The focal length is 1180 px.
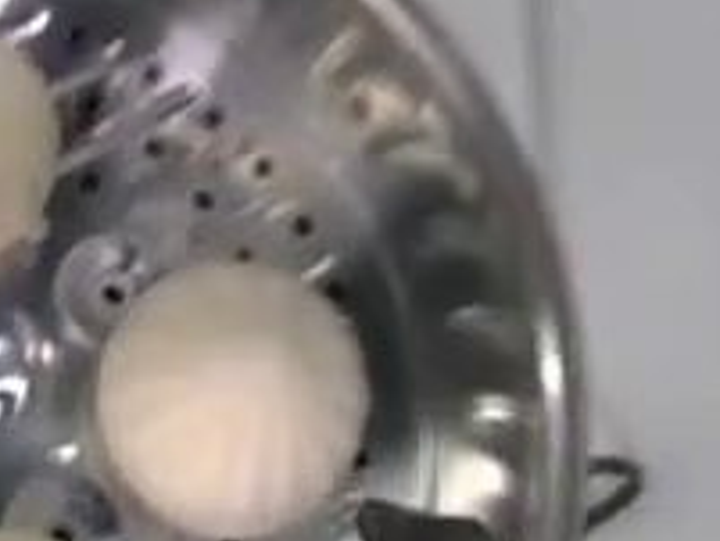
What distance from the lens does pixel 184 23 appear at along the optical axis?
15.02 inches

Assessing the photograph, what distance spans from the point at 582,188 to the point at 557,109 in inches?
1.81

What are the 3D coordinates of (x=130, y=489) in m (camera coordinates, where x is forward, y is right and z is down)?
(0.324, -0.064, 0.061)

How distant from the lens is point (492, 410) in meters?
0.34

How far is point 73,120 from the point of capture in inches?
14.19

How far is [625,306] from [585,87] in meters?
0.12

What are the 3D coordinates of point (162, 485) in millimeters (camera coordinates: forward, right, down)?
(310, -52, 57)

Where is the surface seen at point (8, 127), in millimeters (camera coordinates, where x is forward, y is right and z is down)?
(310, -96, -39)

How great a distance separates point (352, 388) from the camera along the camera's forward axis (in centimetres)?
33.1

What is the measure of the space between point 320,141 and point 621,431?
26.6 centimetres

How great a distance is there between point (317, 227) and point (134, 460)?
0.10 meters

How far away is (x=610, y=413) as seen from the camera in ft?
1.93

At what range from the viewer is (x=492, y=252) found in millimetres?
334

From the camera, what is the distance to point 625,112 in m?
0.65

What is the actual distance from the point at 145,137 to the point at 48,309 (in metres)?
0.07

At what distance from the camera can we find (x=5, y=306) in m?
0.33

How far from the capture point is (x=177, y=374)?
1.011 ft
